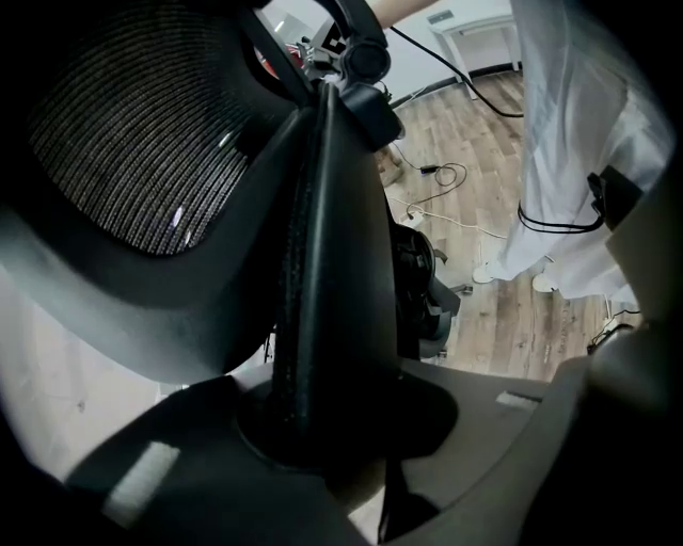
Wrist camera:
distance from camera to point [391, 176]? around 53.4 inches
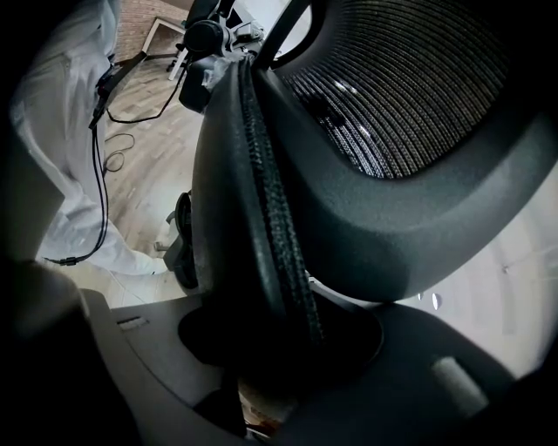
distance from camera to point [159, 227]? around 28.8 inches
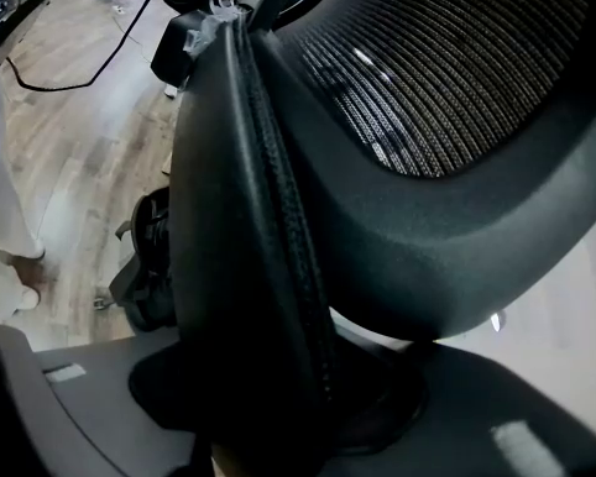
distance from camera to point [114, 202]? around 27.5 inches
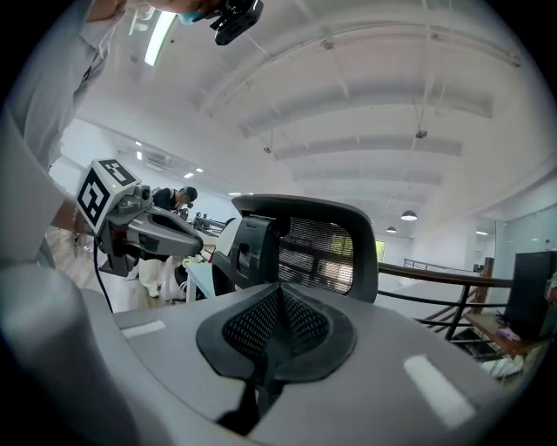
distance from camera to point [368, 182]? around 153.4 inches
